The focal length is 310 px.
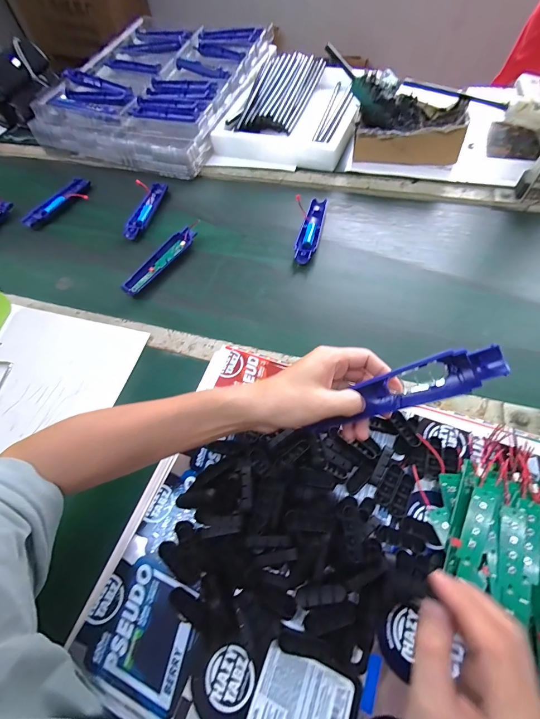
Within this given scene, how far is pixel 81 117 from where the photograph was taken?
0.693m

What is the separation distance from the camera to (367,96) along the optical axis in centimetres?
62.6

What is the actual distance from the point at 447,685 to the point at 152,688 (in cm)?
25.1

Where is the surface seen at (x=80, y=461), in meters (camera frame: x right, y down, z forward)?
(-0.167, 0.090, 0.275)

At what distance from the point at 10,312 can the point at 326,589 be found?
1.979 ft

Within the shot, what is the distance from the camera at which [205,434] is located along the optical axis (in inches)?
11.46

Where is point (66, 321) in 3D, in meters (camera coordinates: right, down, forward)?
(-0.329, -0.062, 0.505)

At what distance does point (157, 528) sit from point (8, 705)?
15.3cm

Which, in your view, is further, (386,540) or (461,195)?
(461,195)

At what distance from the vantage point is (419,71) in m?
1.648

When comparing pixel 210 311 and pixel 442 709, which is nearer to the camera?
pixel 442 709

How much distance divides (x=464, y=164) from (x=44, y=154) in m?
0.973

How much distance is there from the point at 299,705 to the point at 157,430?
0.882 feet

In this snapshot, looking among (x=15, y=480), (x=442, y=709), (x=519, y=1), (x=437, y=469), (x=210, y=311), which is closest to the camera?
(x=442, y=709)

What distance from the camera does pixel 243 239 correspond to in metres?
0.588

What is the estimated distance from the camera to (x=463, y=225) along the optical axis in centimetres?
56.8

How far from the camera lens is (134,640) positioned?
301 mm

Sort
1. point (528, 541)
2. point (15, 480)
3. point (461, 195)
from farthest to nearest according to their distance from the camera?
point (461, 195) → point (528, 541) → point (15, 480)

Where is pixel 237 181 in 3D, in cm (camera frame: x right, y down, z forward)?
(-7.2, -39.1, 68.7)

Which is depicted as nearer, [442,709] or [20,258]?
[442,709]

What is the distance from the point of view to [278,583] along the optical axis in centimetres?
30.4

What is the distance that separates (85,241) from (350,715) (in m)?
0.782

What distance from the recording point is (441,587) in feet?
0.704
